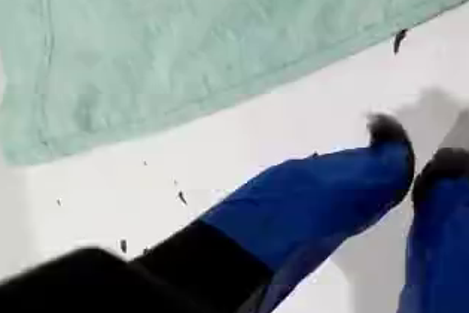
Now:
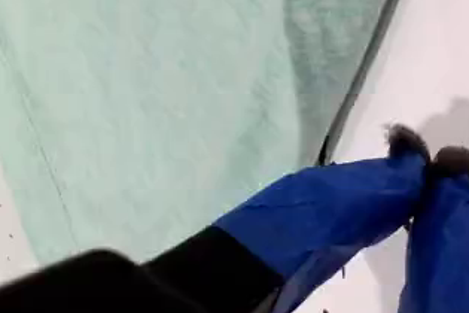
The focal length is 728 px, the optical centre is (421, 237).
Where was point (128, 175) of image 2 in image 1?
out of view
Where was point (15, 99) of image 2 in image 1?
out of view
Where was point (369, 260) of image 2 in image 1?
hidden
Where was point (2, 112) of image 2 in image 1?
out of view
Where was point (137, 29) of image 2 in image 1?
out of view
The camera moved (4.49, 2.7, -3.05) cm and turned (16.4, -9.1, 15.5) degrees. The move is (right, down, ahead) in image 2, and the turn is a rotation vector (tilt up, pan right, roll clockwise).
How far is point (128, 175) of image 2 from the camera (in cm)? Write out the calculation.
Same point in image 1: out of view, so can't triangulate
Depth by eye ≈ 27.8 cm
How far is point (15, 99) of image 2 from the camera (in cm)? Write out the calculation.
Same point in image 1: out of view, so can't triangulate
Depth by eye ≈ 31.0 cm
